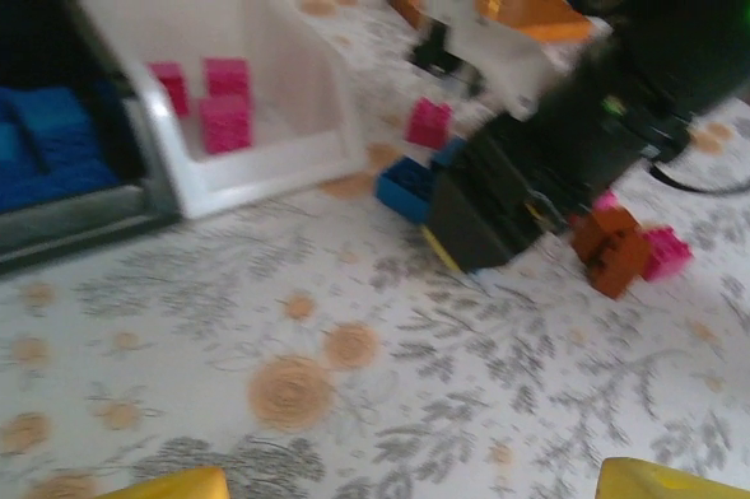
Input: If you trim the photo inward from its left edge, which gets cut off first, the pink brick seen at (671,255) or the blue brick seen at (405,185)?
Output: the blue brick
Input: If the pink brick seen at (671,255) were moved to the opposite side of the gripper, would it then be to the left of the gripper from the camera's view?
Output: yes
